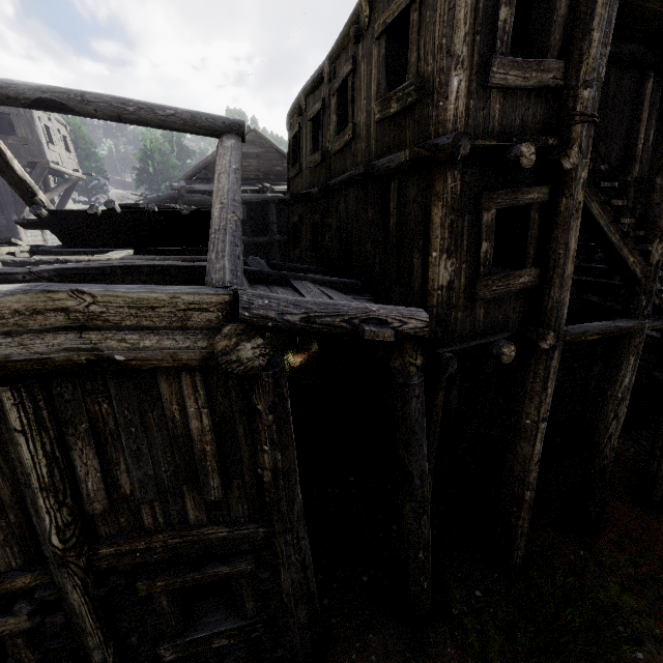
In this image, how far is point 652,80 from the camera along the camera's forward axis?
7676mm

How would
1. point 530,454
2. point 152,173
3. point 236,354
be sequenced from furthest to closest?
point 152,173 > point 530,454 > point 236,354

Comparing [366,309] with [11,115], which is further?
[11,115]

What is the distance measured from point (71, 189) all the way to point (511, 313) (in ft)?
87.3

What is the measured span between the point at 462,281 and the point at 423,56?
311 centimetres

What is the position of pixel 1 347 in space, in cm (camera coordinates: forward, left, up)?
(305, 303, -15)

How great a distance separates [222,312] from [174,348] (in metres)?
0.61

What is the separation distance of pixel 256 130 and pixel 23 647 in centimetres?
2216

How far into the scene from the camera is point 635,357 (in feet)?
21.5

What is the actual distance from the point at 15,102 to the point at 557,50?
29.7 feet

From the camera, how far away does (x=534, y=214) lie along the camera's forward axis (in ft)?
16.8

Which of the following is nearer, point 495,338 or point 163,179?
point 495,338

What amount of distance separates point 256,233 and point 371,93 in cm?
1582

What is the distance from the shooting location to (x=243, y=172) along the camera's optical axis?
65.8ft

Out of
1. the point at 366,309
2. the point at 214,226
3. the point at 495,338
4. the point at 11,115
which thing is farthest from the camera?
the point at 11,115

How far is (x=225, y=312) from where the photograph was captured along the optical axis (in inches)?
140

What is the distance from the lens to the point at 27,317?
3.11 meters

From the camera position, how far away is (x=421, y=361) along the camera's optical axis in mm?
4684

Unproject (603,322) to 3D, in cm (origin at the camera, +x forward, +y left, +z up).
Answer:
(614, -504, 16)

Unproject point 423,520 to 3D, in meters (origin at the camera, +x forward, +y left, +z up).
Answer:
(5.11, -1.41, -2.92)

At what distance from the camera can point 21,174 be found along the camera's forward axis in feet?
25.0

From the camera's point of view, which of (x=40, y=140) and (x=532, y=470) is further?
(x=40, y=140)

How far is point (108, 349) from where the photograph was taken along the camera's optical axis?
10.8ft
